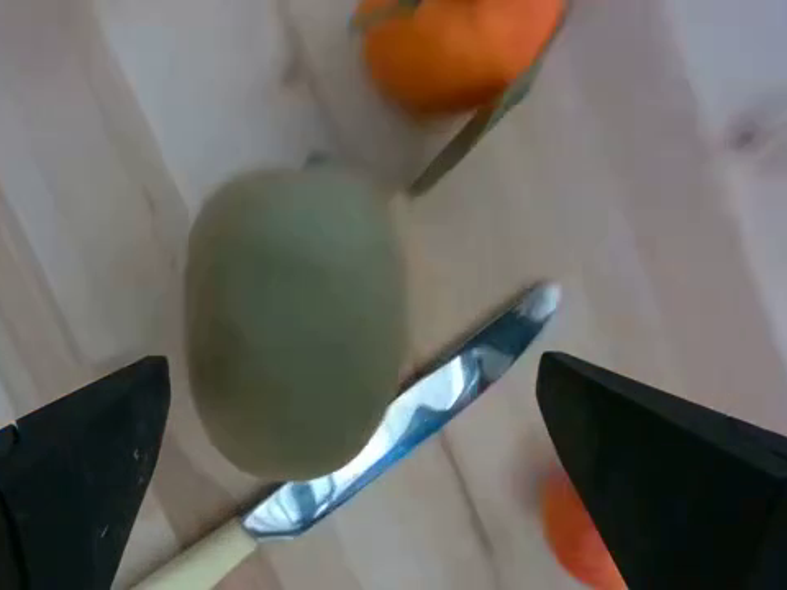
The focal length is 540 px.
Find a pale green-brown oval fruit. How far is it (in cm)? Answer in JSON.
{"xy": [295, 320], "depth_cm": 10.3}
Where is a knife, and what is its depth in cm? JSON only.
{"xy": [427, 412], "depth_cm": 14.7}
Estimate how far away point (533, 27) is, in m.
0.11
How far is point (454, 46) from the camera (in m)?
0.11
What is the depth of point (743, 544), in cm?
6.3
